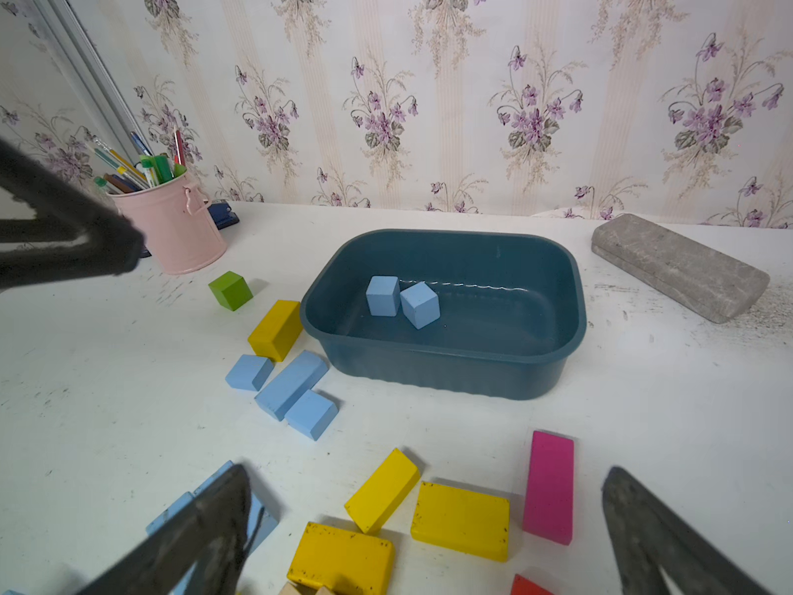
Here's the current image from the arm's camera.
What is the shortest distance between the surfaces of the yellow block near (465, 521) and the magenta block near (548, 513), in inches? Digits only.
0.4

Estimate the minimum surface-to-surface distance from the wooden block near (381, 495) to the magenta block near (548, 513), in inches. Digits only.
2.9

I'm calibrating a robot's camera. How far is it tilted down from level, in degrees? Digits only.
39

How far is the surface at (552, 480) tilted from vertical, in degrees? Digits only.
86

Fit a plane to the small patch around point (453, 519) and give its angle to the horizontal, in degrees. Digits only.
3

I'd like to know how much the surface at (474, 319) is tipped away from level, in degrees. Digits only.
3

